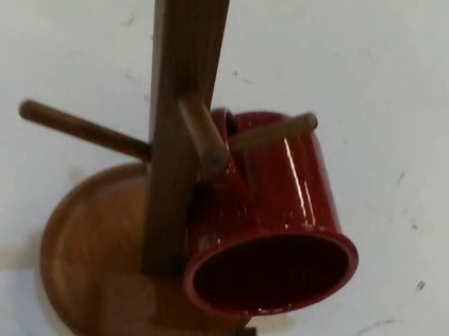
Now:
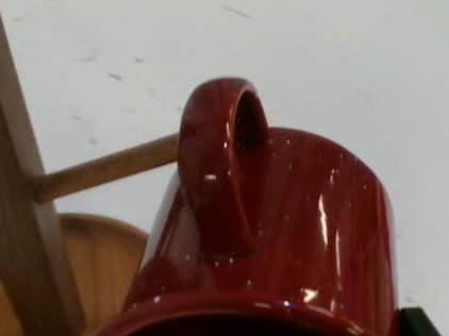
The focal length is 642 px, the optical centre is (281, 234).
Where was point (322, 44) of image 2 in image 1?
[329, 6]
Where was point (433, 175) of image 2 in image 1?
[428, 124]
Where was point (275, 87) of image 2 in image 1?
[293, 47]
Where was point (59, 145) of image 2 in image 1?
[119, 102]
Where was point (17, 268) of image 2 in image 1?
[161, 211]
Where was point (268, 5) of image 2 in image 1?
out of view
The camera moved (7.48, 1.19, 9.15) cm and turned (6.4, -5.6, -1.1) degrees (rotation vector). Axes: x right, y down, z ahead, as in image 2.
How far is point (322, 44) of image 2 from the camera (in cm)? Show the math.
Match in image 1: (329, 6)
Lens distortion: small
With the camera's turn undone = (329, 6) rotated by (-6.4, 5.6, 1.1) degrees = (394, 83)
Disparity in x = 394 - 322 = 72 px
Pixels from centre = 394 - 281 = 113 px
Depth = (focal length · move right - pixels from centre · move ahead) / disparity = (642 · 7.48 - 113 · 9.15) / 72 = (4802.16 - 1033.95) / 72 = 3768.21 / 72 = 52.3 cm
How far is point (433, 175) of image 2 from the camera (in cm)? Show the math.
Match in image 1: (428, 124)
Lens distortion: small
With the camera's turn undone = (428, 124) rotated by (-6.4, 5.6, 1.1) degrees = (495, 198)
Disparity in x = 495 - 433 = 62 px
Pixels from centre = 495 - 281 = 214 px
Depth = (focal length · move right - pixels from centre · move ahead) / disparity = (642 · 7.48 - 214 · 9.15) / 62 = (4802.16 - 1958.1) / 62 = 2844.06 / 62 = 45.9 cm
